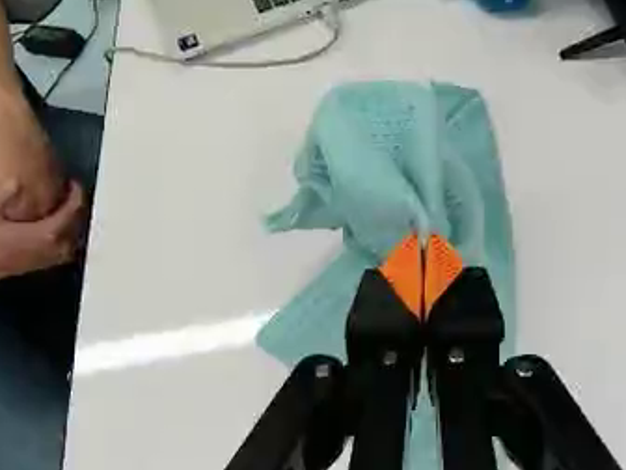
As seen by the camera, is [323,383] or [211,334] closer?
[323,383]

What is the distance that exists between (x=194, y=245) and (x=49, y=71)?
1.547 m

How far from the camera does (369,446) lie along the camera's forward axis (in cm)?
11.0

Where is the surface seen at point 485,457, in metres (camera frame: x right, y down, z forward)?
(0.039, 0.050, 0.101)

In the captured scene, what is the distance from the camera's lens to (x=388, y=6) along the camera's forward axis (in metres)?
0.449

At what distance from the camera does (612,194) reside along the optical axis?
13.06 inches

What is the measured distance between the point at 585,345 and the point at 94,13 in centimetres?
189.2

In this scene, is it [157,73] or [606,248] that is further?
[157,73]

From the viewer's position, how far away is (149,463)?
34.6 cm

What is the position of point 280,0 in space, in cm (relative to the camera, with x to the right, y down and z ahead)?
(-3.5, -24.5, 46.1)

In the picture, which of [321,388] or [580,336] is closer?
[321,388]

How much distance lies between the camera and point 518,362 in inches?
4.89

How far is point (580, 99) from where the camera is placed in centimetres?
36.6

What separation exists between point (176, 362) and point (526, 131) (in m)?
0.338

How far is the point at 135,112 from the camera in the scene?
45.8 centimetres

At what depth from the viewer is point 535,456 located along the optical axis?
113 millimetres

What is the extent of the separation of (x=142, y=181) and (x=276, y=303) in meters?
0.166

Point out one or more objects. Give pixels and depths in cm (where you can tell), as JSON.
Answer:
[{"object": "towel", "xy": [399, 163]}, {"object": "tabletop", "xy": [218, 442], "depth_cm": 34.1}]
